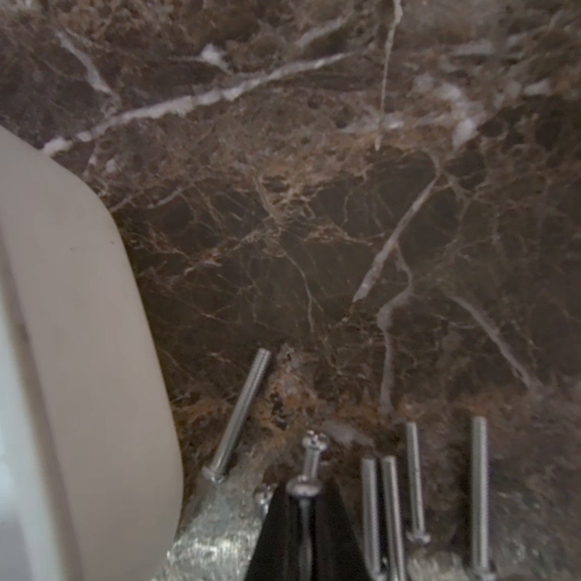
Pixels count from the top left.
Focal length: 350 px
[request] Looking through the gripper camera, what's the vertical distance between the gripper's aim line and the screw at [417, 533]?
[reply] Around 16 millimetres down, I think.
[request] Which way to the screw at [417, 533] from the tool tip, left or right?
[reply] Right, as far as I can tell.
[request] What is the depth value of the screw at [417, 533]?
[reply] I'd say 105 millimetres.
